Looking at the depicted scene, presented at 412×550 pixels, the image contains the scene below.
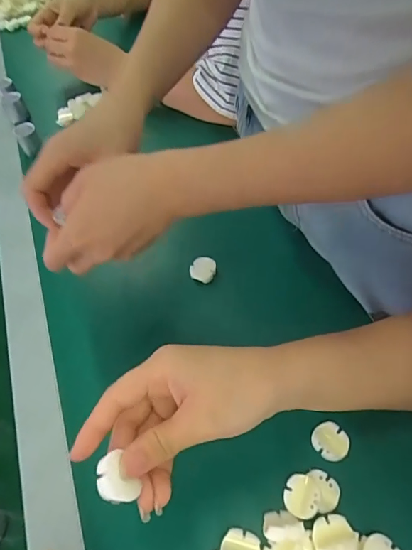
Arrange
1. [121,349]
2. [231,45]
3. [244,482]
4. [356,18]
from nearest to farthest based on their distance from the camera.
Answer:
[356,18] → [244,482] → [121,349] → [231,45]

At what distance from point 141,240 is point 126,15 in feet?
2.409

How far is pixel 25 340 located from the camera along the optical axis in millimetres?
439

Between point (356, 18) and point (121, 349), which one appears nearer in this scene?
point (356, 18)

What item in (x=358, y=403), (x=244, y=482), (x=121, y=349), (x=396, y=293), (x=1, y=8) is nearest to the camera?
(x=358, y=403)

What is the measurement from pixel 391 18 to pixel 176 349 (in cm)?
23.1

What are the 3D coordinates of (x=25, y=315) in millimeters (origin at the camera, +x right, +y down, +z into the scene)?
(-192, 44, 450)

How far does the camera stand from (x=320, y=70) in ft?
0.963

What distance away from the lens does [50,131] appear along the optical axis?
642 millimetres

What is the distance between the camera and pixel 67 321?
0.427 metres

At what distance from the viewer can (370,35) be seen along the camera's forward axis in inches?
10.13

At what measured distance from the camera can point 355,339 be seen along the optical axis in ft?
0.985

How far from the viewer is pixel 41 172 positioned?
0.333 meters

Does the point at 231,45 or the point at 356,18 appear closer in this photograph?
the point at 356,18

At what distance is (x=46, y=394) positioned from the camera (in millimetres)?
418

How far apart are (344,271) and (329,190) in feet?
0.540

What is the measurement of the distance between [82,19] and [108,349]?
23.04 inches

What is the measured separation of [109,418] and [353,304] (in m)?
0.263

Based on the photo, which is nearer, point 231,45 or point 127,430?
point 127,430

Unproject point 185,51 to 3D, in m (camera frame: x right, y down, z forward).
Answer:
(-0.023, -0.254, 0.480)

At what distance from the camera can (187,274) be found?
0.448 meters

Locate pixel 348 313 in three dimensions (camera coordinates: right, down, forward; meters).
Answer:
(0.139, 0.037, 0.412)

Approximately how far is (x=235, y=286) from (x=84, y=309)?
6.22 inches
